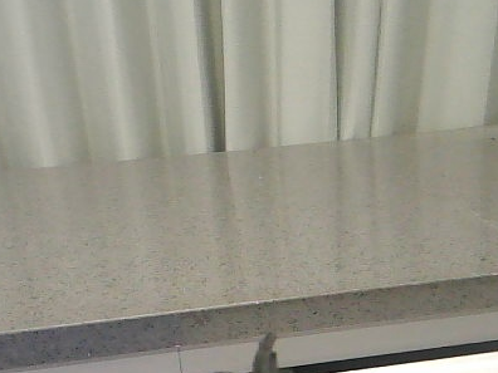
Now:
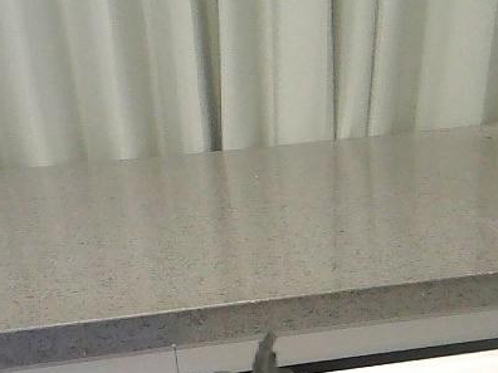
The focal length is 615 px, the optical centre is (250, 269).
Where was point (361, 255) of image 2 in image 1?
[365, 256]
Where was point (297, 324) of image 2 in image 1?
[301, 325]
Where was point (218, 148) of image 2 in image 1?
[221, 149]
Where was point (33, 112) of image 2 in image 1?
[37, 113]
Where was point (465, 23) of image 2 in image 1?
[469, 24]
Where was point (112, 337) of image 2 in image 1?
[116, 338]
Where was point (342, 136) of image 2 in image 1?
[345, 137]
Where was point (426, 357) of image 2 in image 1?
[430, 358]
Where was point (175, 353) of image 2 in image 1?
[179, 354]
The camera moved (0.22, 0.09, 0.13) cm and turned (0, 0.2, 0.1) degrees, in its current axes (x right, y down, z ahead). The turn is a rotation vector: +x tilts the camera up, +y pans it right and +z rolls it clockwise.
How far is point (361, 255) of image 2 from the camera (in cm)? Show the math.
Match in image 1: (365, 256)
Lens distortion: small
Corrected for the turn = (365, 256) rotated by (0, -0.2, -0.1) degrees = (363, 256)
Parallax in x = 363 − 361 = 2 px, too small to triangulate
Depth by eye ≈ 67.6 cm
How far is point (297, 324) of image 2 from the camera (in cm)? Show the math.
Match in image 1: (301, 325)
Lens distortion: small
Corrected for the turn = (301, 325) rotated by (0, -0.2, -0.1) degrees = (299, 325)
Parallax in x = 299 − 297 = 2 px, too small to triangulate
Depth by eye ≈ 61.0 cm
